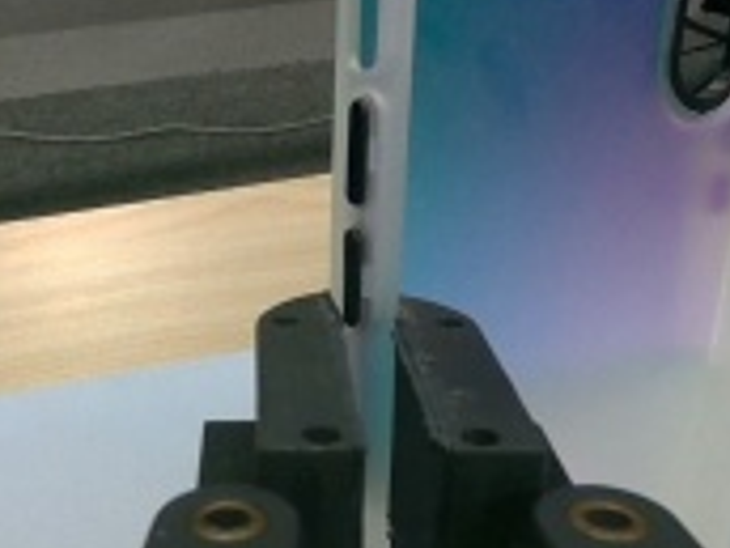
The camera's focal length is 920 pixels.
Could you figure out which of the spot at pixel (65, 528) and the spot at pixel (188, 138) is farther away? spot at pixel (188, 138)
What is the direct line distance between the spot at pixel (244, 257) and the spot at pixel (685, 274)? (in cm) Number only. 19.2
Depth reading at the case at (596, 121)? (in cm) Number only. Not visible? Then just say 'unknown'. 15.7
